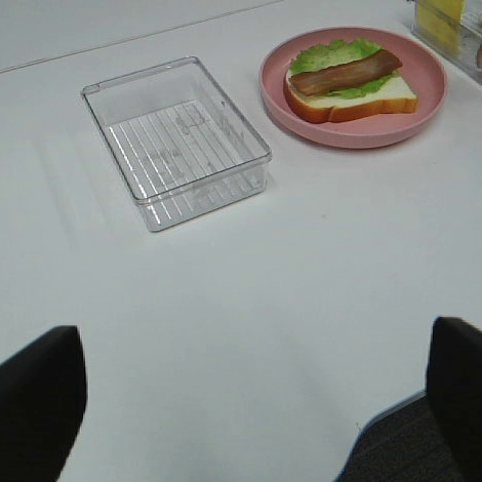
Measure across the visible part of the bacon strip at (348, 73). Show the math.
Actual size ≈ 12.7 cm
Opposite edges: (296, 89), (398, 59)
Size in the image = √((398 − 296)² + (89 − 59)²) = 106 px
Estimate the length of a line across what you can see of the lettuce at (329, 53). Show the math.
Actual size ≈ 10.4 cm
Opposite edges: (292, 63), (374, 42)
Size in the image = √((374 − 292)² + (63 − 42)²) = 85 px
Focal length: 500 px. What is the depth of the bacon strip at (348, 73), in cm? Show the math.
Distance from the camera = focal length × actual size / size in the image = 500 × 12.7 / 106 = 59.9 cm
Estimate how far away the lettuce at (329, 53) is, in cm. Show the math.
Distance from the camera = focal length × actual size / size in the image = 500 × 10.4 / 85 = 61.2 cm
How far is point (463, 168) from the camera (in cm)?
51.6
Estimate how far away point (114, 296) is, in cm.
42.2
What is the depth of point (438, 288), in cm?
42.2
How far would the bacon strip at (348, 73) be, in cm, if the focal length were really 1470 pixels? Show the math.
Distance from the camera = focal length × actual size / size in the image = 1470 × 12.7 / 106 = 176.1 cm
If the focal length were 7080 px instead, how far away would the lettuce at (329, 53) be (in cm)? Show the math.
Distance from the camera = focal length × actual size / size in the image = 7080 × 10.4 / 85 = 866.3 cm
